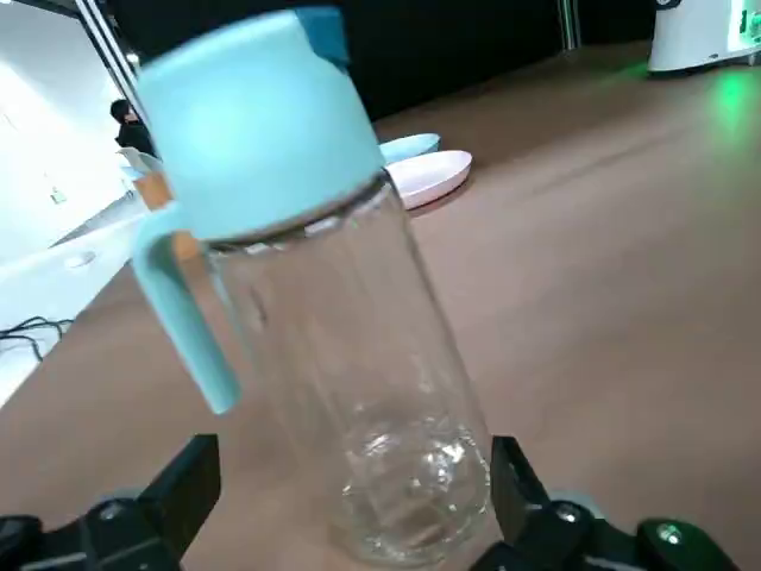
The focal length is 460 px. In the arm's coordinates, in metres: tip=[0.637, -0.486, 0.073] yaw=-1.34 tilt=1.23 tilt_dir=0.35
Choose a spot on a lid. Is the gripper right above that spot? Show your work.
Lid: at (257, 119)
Spot straight below the gripper: (358, 441)
Gap right in the image ≈ 0.011 m (measured parallel to the ground, though from here the point appears left of the landing spot)
Gap up in the image ≈ 0.012 m
Image right, in the arm's axes = (cos(yaw), sin(yaw)) = (cos(-1.34), sin(-1.34)) = (0.229, -0.973)
Image up, in the arm's axes = (-sin(yaw), cos(yaw)) = (0.973, 0.229)
Move = gap right × image right + gap up × image up = 0.011 × (0.229, -0.973) + 0.012 × (0.973, 0.229) = (0.014, -0.008) m
Target = tip + move = (0.637, -0.486) + (0.014, -0.008) = (0.651, -0.494) m
Length of the move = √(0.014² + (-0.008)²) = 0.016 m
Lined up (within 0.02 m)? 0.016 < 0.02, so yes
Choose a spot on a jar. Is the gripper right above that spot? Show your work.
Jar: at (356, 393)
Spot straight below the gripper: (358, 441)
Gap right in the image ≈ 0.006 m
Gap up in the image ≈ 0.004 m
Image right, in the arm's axes = (cos(yaw), sin(yaw)) = (cos(-1.34), sin(-1.34)) = (0.229, -0.973)
Image up, in the arm's axes = (-sin(yaw), cos(yaw)) = (0.973, 0.229)
Move = gap right × image right + gap up × image up = 0.006 × (0.229, -0.973) + 0.004 × (0.973, 0.229) = (0.005, -0.005) m
Target = tip + move = (0.637, -0.486) + (0.005, -0.005) = (0.642, -0.491) m
Length of the move = √(0.005² + (-0.005)²) = 0.007 m
Lined up (within 0.02 m)? 0.007 < 0.02, so yes
